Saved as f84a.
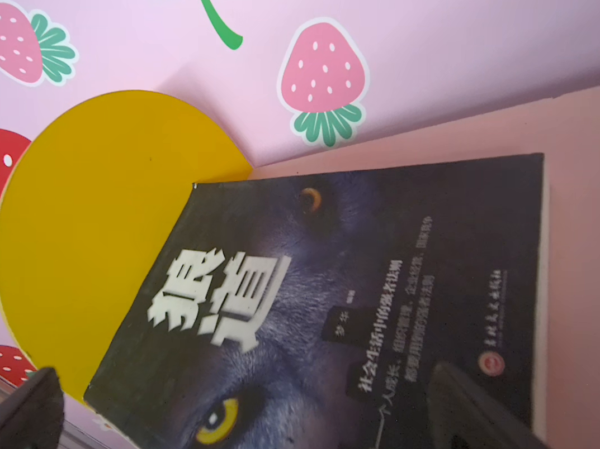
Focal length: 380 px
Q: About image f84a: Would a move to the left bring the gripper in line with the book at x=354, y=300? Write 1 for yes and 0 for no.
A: 0
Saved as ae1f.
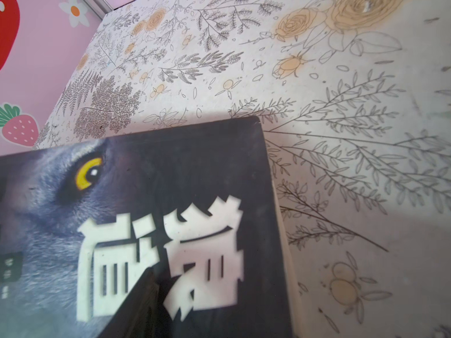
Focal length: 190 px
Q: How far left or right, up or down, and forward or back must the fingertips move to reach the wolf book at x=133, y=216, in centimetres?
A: left: 3.5 cm / up: 1.5 cm / forward: 2.6 cm
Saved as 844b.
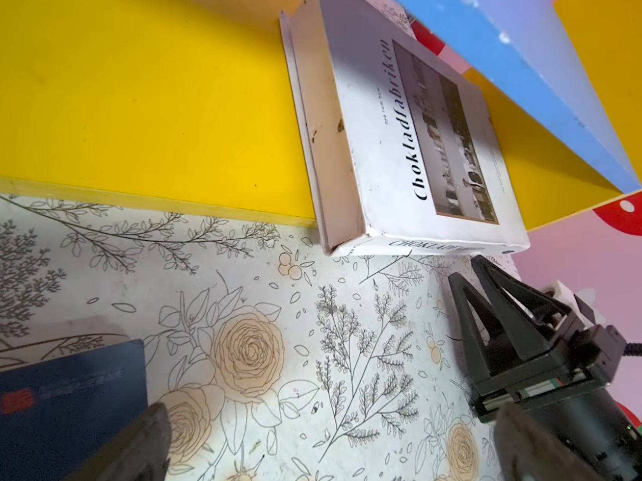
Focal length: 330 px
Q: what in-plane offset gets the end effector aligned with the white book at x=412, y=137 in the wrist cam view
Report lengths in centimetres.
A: right: 6.0 cm / up: 3.8 cm
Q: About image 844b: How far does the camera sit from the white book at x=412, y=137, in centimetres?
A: roughly 24.2 cm
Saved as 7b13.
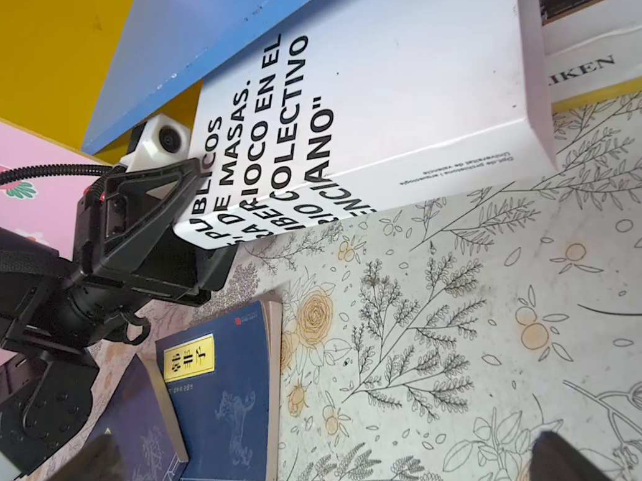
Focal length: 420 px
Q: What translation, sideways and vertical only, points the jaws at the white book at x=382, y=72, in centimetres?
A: right: 2.6 cm / up: 6.0 cm
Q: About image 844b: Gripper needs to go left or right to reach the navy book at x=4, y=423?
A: left
